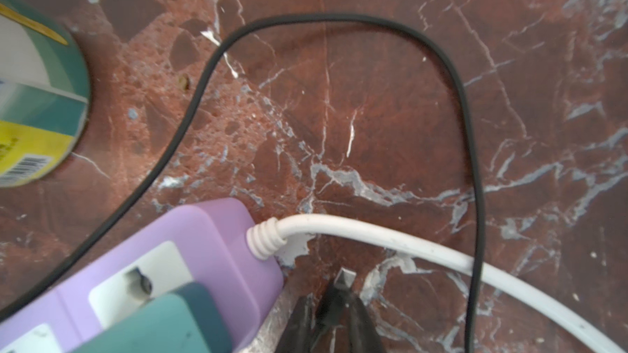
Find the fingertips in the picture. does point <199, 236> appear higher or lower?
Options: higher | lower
higher
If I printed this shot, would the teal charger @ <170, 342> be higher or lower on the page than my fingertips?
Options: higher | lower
lower
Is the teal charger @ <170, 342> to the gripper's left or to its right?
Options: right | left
left
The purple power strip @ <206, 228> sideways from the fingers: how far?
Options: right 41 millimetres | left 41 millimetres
left 41 millimetres
